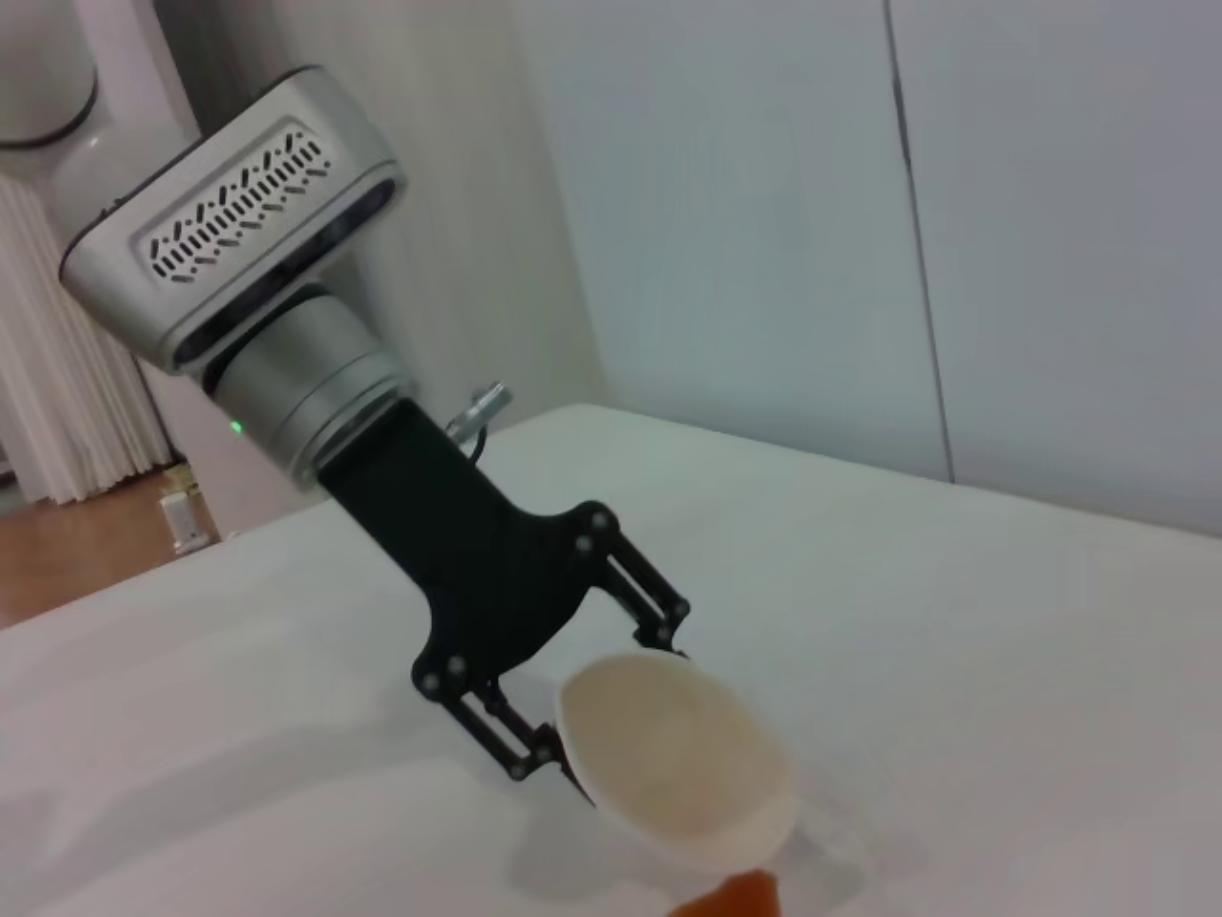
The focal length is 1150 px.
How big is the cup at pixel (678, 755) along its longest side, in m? 0.083 meters
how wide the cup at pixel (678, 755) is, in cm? 5.8 centimeters
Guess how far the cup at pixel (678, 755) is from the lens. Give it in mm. 373 millimeters
